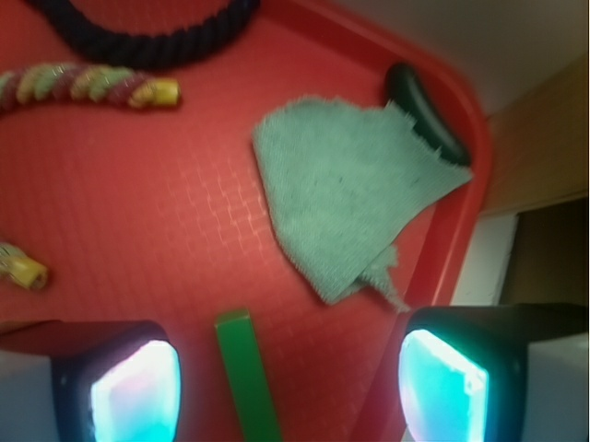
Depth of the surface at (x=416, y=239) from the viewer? 0.167 meters
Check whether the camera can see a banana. no
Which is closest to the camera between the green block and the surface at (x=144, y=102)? the green block
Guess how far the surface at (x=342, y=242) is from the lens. 0.149 meters
